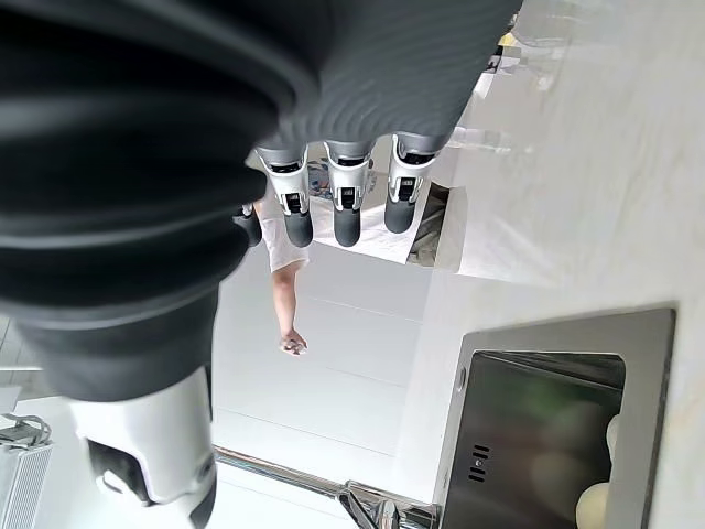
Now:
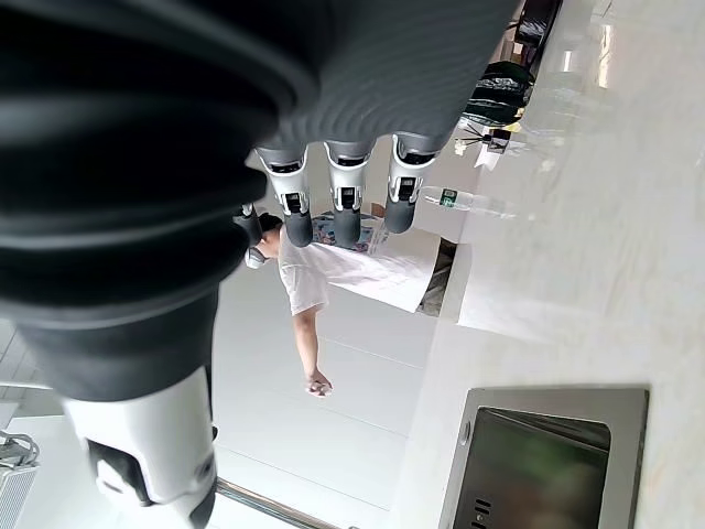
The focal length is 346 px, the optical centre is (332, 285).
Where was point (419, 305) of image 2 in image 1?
[410, 255]
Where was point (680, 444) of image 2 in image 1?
out of view
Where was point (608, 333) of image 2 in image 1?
[621, 250]
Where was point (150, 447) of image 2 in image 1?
on the gripper
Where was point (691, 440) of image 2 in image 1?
out of view
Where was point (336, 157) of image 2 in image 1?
on the gripper
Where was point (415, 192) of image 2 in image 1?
on the gripper
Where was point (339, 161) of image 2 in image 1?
on the gripper
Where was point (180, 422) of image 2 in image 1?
on the gripper
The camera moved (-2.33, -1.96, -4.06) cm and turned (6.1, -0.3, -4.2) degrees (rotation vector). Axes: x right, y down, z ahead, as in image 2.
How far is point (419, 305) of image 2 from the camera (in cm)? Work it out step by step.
In image 1: (410, 255)
Lens distortion: small
Corrected for the turn = (410, 255) rotated by (-6.1, 0.3, 4.2) degrees = (412, 298)
Disparity in x = 412 - 419 = -7 px, too small to triangulate
Depth by eye ~ 118.1 cm
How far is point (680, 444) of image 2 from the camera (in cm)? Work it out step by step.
In image 1: out of view, so can't triangulate
Depth by eye ~ 16.0 cm
